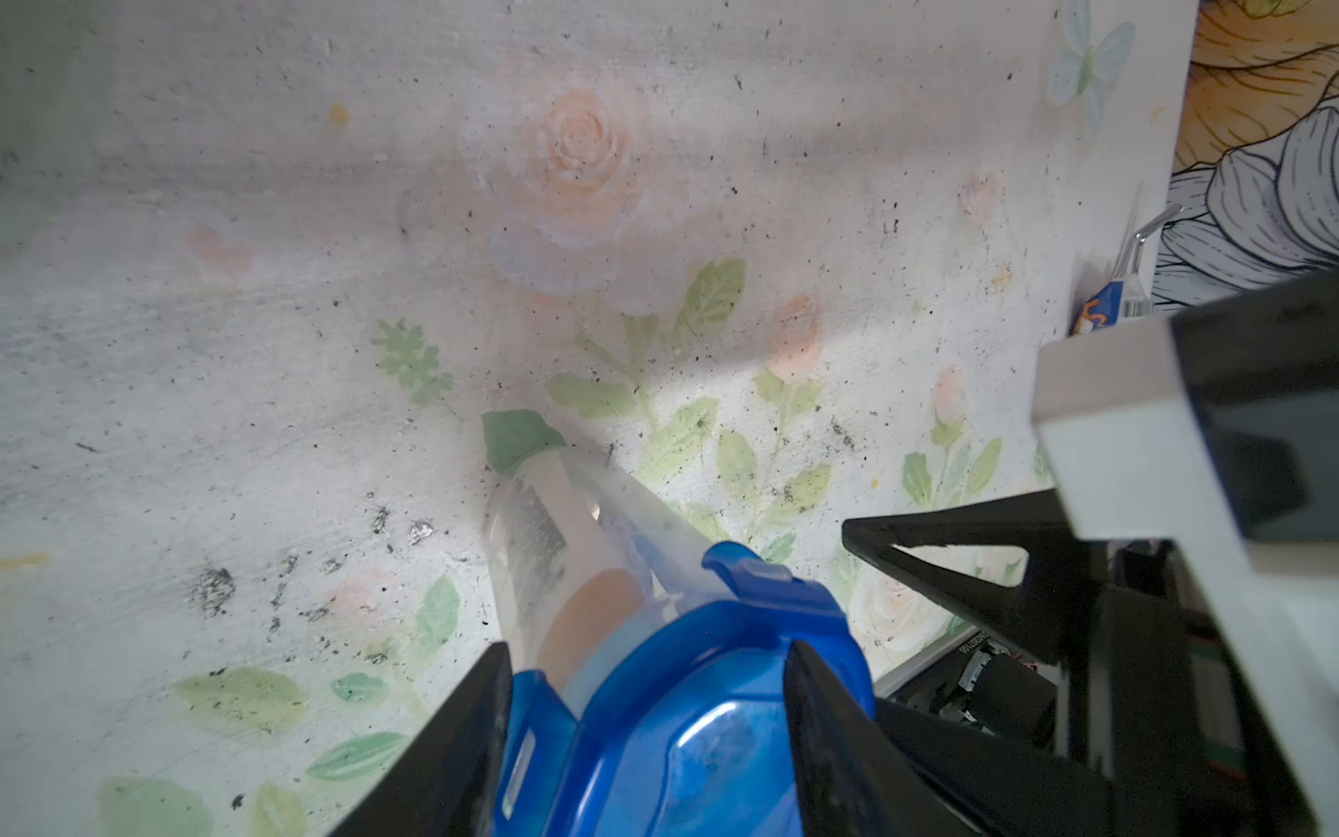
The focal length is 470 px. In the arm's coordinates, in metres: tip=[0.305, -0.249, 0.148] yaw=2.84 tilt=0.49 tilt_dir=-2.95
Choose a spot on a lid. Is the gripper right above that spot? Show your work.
Lid: at (688, 725)
Going straight down, the gripper lands at: (526, 452)
Error right in the image ~ 0.004 m
Error up in the image ~ -0.009 m
Image right, in the arm's axes = (cos(yaw), sin(yaw)) = (cos(2.84), sin(2.84)) = (-0.955, 0.297)
Image up, in the arm's axes = (-sin(yaw), cos(yaw)) = (-0.297, -0.955)
Move = error right * image right + error up * image up = 0.004 * (-0.955, 0.297) + (-0.009) * (-0.297, -0.955) = (-0.001, 0.010) m
Target = tip + move = (0.305, -0.249) + (-0.001, 0.010) = (0.304, -0.239) m
Distance to move = sqrt((-0.001)**2 + 0.010**2) = 0.010 m
Lined up (within 0.02 m)? 0.010 < 0.02, so yes
